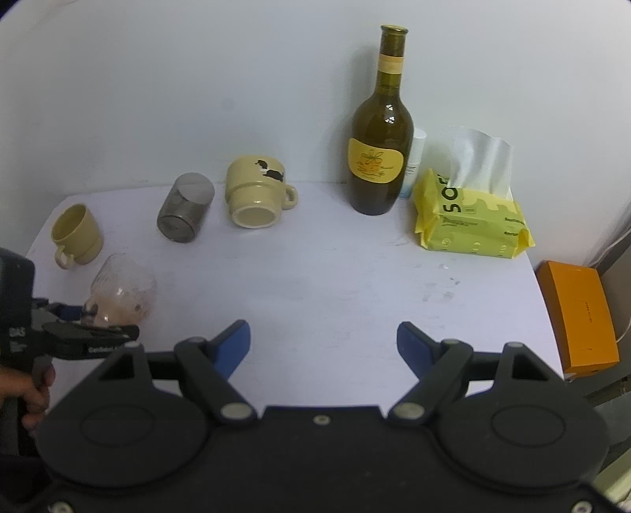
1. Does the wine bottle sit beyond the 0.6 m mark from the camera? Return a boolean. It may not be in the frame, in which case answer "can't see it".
False
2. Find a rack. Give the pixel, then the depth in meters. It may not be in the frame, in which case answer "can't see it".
can't see it
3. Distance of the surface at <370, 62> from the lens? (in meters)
0.333
